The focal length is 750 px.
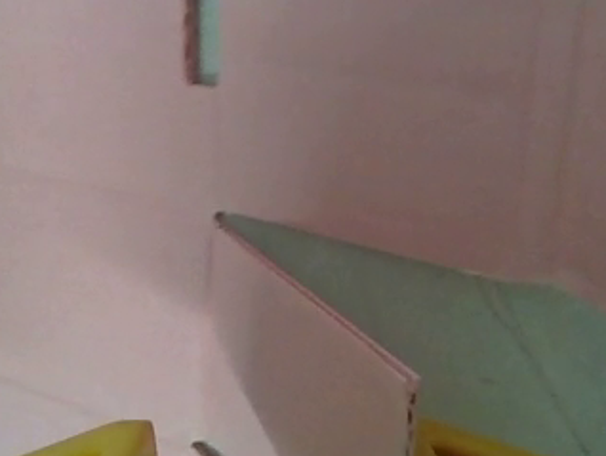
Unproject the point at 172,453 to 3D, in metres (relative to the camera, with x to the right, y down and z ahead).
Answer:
(-0.022, 0.037, 0.126)

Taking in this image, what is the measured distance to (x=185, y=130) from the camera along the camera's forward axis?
10.5 centimetres

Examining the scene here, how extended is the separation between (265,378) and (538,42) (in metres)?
0.056

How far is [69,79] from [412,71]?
0.053 metres

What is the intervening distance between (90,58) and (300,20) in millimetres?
35

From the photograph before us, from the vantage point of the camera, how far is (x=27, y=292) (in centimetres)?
12.9

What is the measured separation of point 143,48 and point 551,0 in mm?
54

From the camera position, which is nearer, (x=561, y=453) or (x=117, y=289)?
(x=561, y=453)

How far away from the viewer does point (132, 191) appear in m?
0.112

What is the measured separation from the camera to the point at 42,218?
122mm

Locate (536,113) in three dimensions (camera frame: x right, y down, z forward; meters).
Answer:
(0.026, -0.013, 0.085)

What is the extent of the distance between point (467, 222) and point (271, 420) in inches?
1.54

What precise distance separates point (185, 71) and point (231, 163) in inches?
0.56

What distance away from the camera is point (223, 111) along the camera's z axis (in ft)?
0.332

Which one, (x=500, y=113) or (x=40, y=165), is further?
(x=40, y=165)

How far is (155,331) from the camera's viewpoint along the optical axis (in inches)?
4.68

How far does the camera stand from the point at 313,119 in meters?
0.096

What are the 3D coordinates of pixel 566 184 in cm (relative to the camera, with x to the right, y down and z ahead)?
(2.9, -0.5, 8.6)

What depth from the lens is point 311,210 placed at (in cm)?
10.0

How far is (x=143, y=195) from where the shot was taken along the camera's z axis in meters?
0.111
